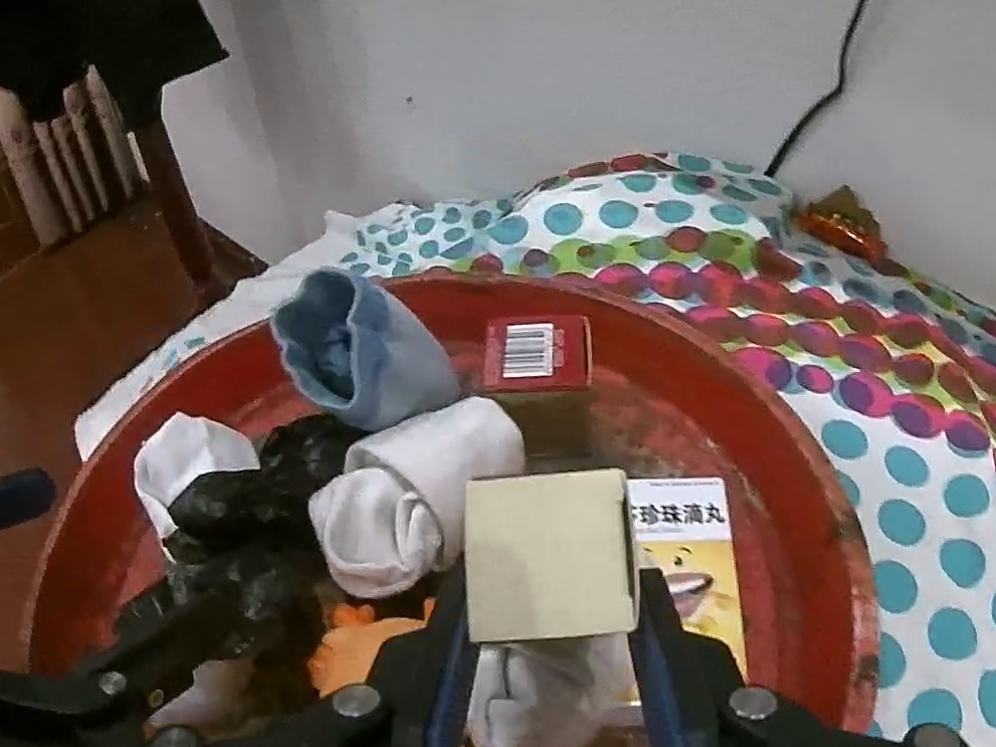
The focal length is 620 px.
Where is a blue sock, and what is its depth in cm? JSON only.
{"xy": [358, 353], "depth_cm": 20.9}
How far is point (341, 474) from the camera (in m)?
0.231
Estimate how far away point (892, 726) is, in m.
0.180
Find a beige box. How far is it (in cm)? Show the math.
Location: (548, 539)
Endpoints: (466, 563), (633, 549)
Span in the image = sqrt((633 - 466)^2 + (563 - 549)^2) = 168 px
True span: about 2.9 cm
Distance = focal length * true span / span in the image = 620 * 2.9 / 168 = 10.7 cm
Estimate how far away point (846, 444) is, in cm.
27.3
